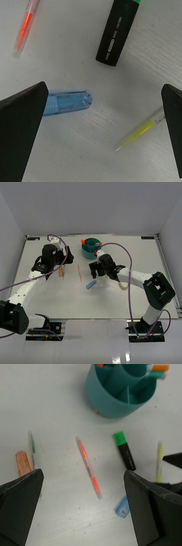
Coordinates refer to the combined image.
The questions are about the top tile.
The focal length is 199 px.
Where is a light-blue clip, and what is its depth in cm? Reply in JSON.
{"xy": [66, 102], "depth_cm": 22.0}
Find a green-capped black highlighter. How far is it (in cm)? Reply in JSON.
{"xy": [120, 38], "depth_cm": 21.4}
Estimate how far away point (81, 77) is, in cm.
23.1
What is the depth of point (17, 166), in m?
0.107
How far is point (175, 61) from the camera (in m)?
0.221
